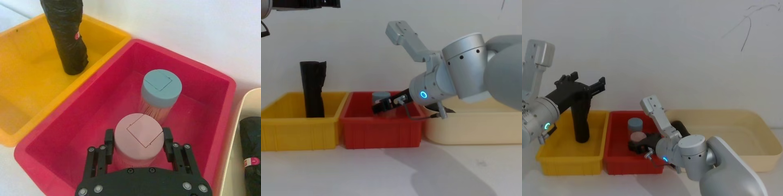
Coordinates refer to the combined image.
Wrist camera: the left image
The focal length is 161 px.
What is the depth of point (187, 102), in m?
0.28
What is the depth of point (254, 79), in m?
0.24
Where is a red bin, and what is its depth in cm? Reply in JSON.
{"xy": [203, 81], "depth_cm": 25.5}
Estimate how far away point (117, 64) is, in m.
0.25
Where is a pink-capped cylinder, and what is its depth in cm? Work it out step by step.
Position in the image: (138, 137)
Endpoints: (114, 141), (163, 141)
Size in pixels = 163 - 114 = 49 px
Real size ~ 4.7 cm
Distance from the camera = focal length * real size / size in pixels = 161 * 4.7 / 49 = 15.4 cm
